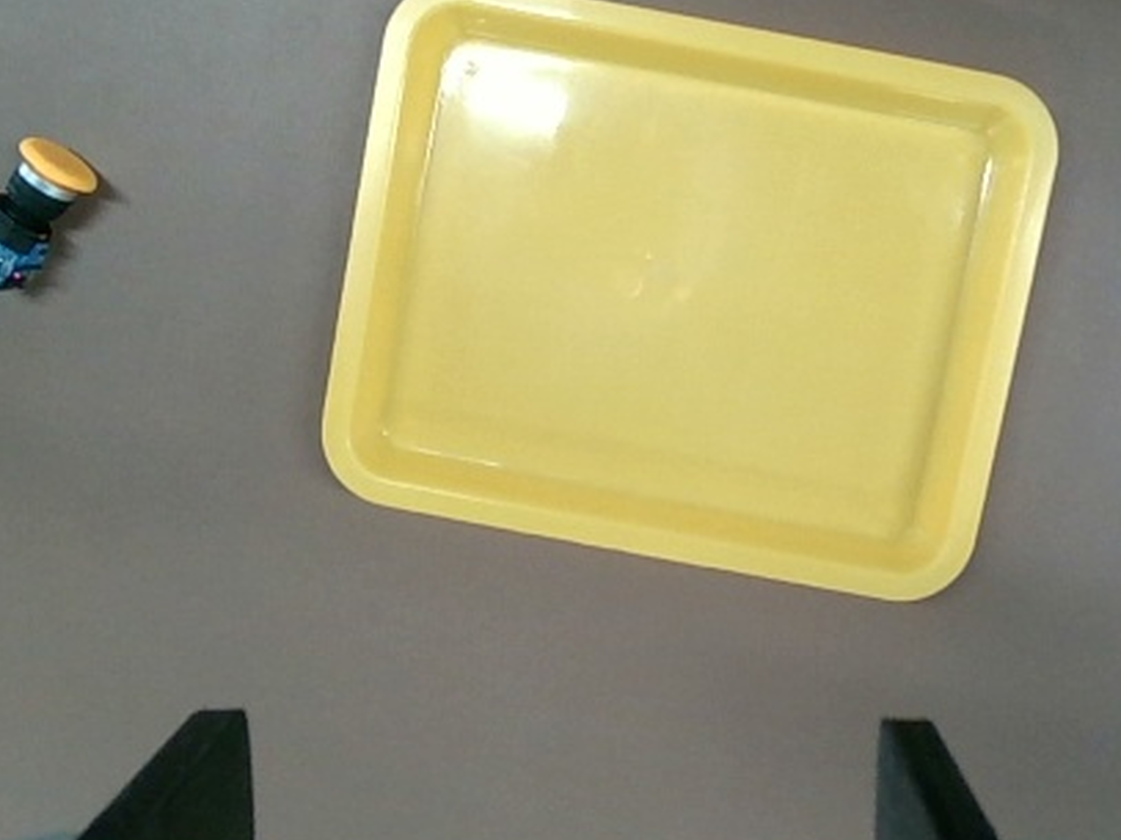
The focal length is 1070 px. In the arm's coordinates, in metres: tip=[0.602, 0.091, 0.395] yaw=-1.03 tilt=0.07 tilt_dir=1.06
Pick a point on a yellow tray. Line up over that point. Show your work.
Yellow tray: at (689, 276)
Spot straight below the gripper: (644, 423)
Error right in the picture ≈ 0.025 m
Error up in the picture ≈ 0.076 m
Picture right, in the arm's axes = (cos(yaw), sin(yaw)) = (cos(-1.03), sin(-1.03)) = (0.515, -0.857)
Picture up, in the arm's axes = (-sin(yaw), cos(yaw)) = (0.857, 0.515)
Move = error right × picture right + error up × picture up = 0.025 × (0.515, -0.857) + 0.076 × (0.857, 0.515) = (0.078, 0.018) m
Target = tip + move = (0.602, 0.091) + (0.078, 0.018) = (0.680, 0.109) m
Distance to move = √(0.078² + 0.018²) = 0.080 m
Lined up to begin with (within 0.02 m)? 0.080 ≥ 0.02, so no
